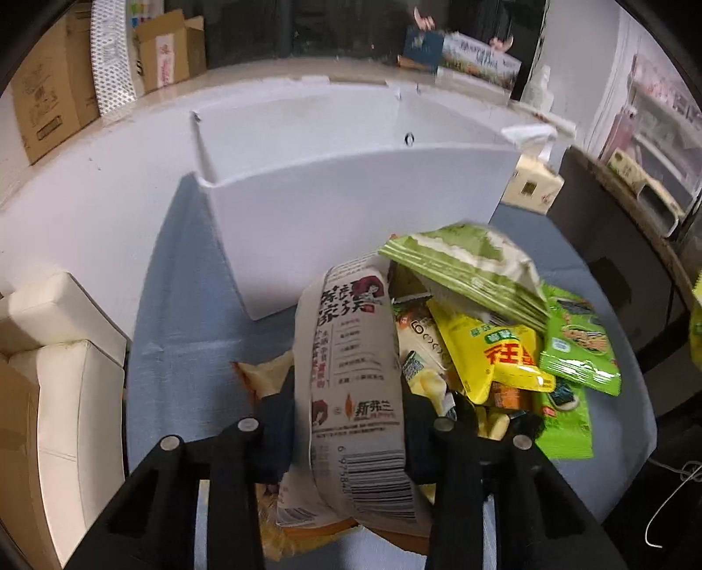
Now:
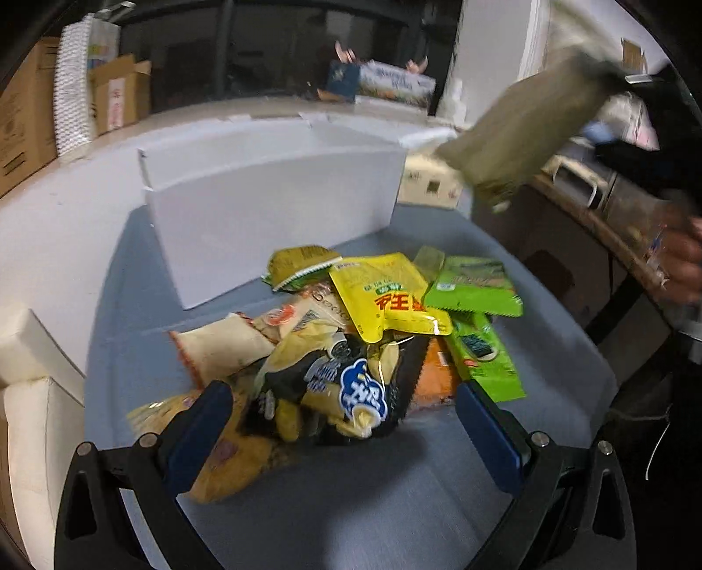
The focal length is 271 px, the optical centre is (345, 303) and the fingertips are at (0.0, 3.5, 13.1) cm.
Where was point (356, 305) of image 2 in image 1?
[463, 356]
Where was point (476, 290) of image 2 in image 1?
[587, 356]
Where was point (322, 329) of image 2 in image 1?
[430, 388]
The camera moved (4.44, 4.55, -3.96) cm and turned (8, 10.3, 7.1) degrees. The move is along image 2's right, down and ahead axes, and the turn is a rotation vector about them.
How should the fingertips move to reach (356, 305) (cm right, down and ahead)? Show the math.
Match in image 1: (463, 356)
Lens distortion: small
Corrected for the turn = (463, 356) rotated by (-8, -10.3, -7.1) degrees = (419, 380)
Parallax in y = 380 - 305 = 75 px
Pixels from centre = 380 - 303 = 77 px
Depth = (focal length * move down - pixels from centre * move ahead) / parallax = (271 * 4.55 - 77 * (-3.96)) / 75 = (1233.05 - (-304.92)) / 75 = 1537.97 / 75 = 20.5 cm
Right of the camera = (x - centre x) * depth / focal length = (356 - 345) * 20.5 / 271 = 0.8 cm
Down from the camera = (y - centre y) * depth / focal length = (305 - 303) * 20.5 / 271 = 0.2 cm
From the fingertips = (right, down, depth) - fingertips = (0.8, 0.2, 20.5) - (0.0, 3.5, 13.1) = (0.8, -3.3, 7.4) cm
If I closed now, would that point be between the fingertips? no
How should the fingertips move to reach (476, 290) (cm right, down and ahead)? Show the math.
Match in image 1: (587, 356)
Lens distortion: large, but it mostly cancels out here
Corrected for the turn = (587, 356) rotated by (-8, -10.3, -7.1) degrees = (522, 362)
Parallax in y = 362 - 290 = 72 px
Pixels from centre = 362 - 303 = 59 px
Depth = (focal length * move down - pixels from centre * move ahead) / parallax = (271 * 4.55 - 59 * (-3.96)) / 72 = (1233.05 - (-233.64)) / 72 = 1466.69 / 72 = 20.4 cm
Right of the camera: about 10.8 cm
Down from the camera: about -1.0 cm
From the fingertips = (right, down, depth) - fingertips = (10.8, -1.0, 20.4) - (0.0, 3.5, 13.1) = (10.8, -4.5, 7.3) cm
If I closed now, would that point be between the fingertips? no
